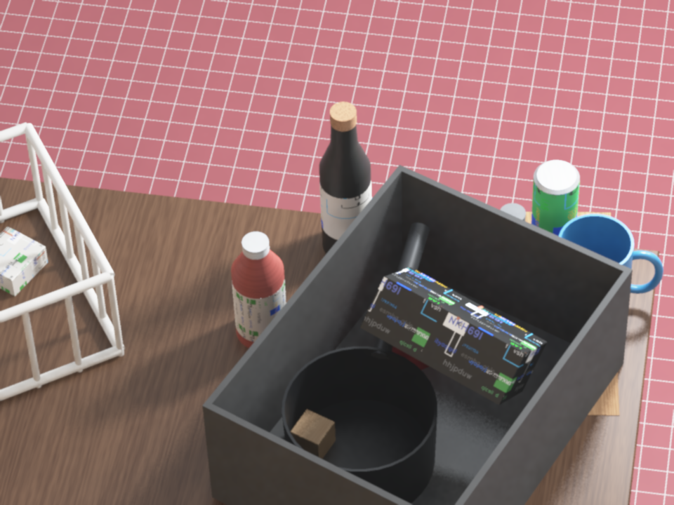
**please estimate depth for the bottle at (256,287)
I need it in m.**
2.98 m

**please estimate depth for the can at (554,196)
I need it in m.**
3.04 m

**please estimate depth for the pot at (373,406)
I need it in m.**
3.01 m

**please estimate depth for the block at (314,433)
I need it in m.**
2.94 m

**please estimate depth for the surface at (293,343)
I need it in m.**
2.94 m

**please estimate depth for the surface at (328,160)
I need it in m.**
3.04 m

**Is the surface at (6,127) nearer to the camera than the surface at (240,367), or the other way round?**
the surface at (240,367)

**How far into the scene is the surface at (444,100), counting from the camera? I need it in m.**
4.18 m

